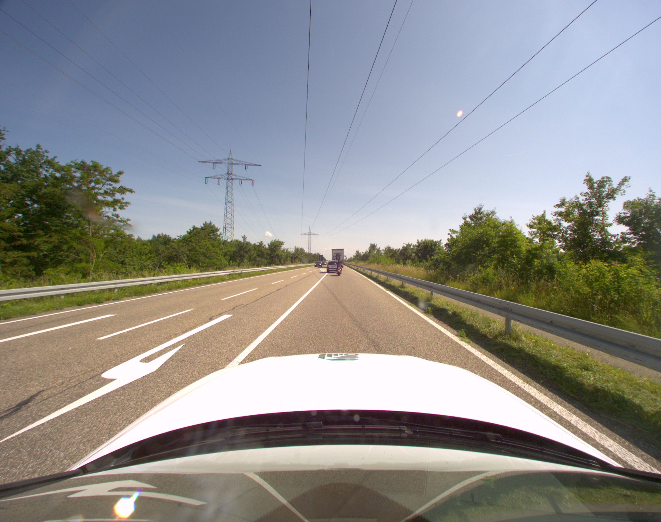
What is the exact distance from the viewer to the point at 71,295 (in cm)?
907

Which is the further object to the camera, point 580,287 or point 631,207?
point 631,207

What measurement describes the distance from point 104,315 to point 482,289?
14211 millimetres

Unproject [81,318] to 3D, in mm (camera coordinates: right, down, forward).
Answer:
(-6941, 1607, 6774)

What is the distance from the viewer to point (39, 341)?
473 cm

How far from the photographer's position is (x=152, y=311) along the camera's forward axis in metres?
7.74

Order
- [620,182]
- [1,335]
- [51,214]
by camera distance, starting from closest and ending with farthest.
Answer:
[1,335] → [620,182] → [51,214]

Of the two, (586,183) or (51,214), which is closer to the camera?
(586,183)

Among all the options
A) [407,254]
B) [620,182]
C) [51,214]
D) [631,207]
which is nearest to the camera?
[620,182]

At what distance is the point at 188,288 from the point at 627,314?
694 inches

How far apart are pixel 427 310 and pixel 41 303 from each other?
39.7 feet

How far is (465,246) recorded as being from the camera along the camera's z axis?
16893 mm

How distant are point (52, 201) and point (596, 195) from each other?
2958 cm

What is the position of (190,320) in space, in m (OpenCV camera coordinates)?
(-3.74, 1.56, 6.39)

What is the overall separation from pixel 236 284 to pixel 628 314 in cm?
1777

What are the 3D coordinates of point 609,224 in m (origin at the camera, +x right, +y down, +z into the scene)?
(10.80, -1.35, 9.73)

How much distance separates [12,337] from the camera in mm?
5070

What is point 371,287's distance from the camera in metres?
14.0

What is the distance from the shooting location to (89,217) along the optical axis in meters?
20.3

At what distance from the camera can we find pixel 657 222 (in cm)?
926

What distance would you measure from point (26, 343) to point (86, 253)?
2226 cm

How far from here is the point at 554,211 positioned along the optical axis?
11.3 metres

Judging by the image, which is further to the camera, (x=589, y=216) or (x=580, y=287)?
(x=589, y=216)
